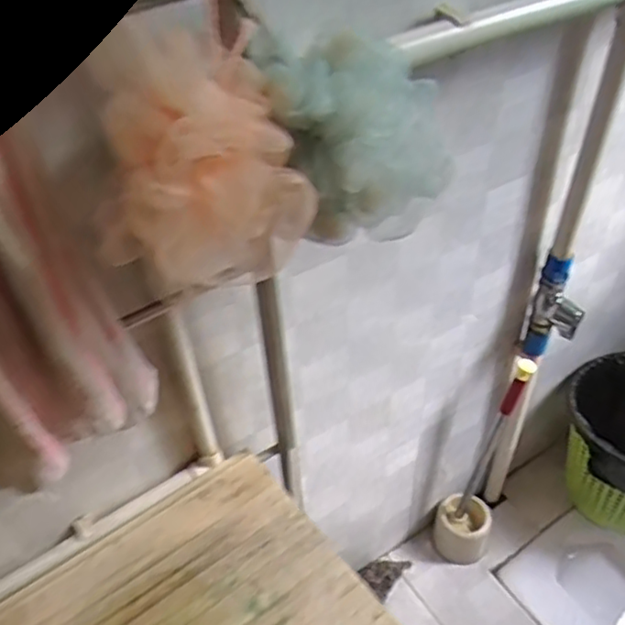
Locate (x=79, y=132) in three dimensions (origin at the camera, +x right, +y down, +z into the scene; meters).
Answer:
(-0.170, -0.131, 0.473)

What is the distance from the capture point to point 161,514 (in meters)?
0.765

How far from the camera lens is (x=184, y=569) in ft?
2.341

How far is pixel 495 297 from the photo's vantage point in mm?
1032

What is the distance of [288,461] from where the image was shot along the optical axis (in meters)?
0.840

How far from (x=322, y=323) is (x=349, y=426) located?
0.257 m

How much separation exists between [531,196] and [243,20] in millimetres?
620

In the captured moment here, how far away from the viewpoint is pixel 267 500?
768 mm

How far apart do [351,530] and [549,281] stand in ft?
1.929

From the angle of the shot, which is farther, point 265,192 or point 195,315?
point 195,315

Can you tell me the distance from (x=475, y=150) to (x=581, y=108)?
0.570 ft

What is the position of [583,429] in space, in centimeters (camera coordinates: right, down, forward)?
(52.1, 22.5, 124.9)

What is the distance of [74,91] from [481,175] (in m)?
0.564

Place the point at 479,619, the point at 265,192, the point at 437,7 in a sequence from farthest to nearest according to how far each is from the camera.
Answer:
the point at 479,619 → the point at 437,7 → the point at 265,192

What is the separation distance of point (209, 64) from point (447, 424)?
3.058ft

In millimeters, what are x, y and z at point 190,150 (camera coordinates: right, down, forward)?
(-78, -103, 415)

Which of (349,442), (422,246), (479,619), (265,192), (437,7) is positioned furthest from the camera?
(479,619)

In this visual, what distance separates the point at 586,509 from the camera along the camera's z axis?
1.437 metres

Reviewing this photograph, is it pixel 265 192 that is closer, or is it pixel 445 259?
pixel 265 192

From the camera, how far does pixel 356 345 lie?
0.895 meters

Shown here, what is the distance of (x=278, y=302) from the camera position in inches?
26.25

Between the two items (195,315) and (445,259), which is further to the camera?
(445,259)

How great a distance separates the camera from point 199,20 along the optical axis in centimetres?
44.2
